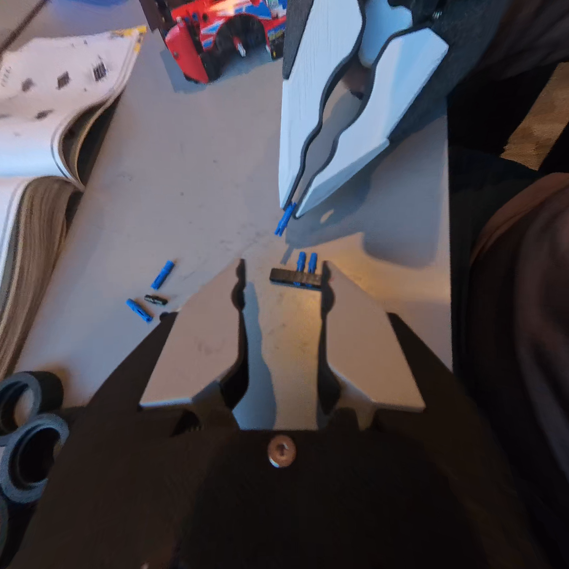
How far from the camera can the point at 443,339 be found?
0.142 meters

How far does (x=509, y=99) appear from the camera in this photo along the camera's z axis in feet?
2.097

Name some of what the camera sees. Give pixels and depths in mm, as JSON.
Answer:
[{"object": "red car", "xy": [221, 37], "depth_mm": 246}, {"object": "black beam", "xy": [295, 277], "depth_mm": 163}]

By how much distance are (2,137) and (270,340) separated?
0.297m

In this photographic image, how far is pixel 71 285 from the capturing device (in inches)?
7.57

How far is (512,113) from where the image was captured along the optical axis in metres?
0.674

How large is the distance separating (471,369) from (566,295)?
89 mm

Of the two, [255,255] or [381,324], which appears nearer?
[381,324]

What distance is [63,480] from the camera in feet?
0.160

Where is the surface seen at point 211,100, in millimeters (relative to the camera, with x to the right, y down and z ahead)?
(-75, -190, 246)

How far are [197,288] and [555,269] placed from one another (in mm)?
240

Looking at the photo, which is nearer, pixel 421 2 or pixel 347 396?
pixel 347 396

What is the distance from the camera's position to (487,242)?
0.243 m

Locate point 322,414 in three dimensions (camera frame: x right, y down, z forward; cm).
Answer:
(2.2, 7.5, 13.8)

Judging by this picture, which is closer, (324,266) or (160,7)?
(324,266)

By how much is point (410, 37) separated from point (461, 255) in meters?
0.196

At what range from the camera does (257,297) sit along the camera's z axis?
0.168 meters

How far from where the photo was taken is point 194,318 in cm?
8.9
